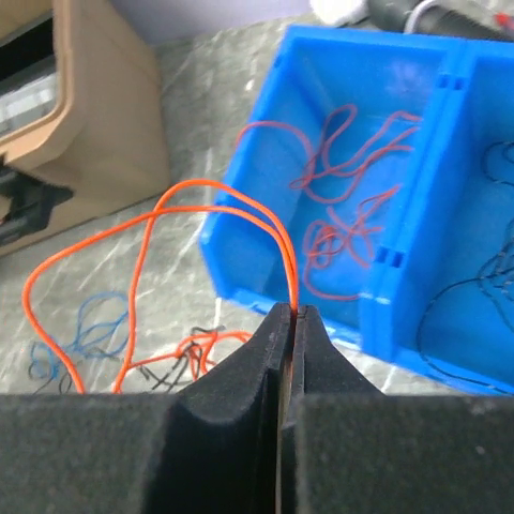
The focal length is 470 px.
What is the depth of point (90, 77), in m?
0.422
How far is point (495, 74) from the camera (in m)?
0.341
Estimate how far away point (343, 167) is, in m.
0.464
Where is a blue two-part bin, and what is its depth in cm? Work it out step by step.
Position in the image: (495, 93)
Edge pixels: (415, 370), (500, 42)
Size in the image = √((500 − 415)² + (370 − 42)²) = 339 px
Real size ≈ 24.1 cm
Depth = focal length × real size / size in the image = 470 × 24.1 / 339 = 33.4 cm
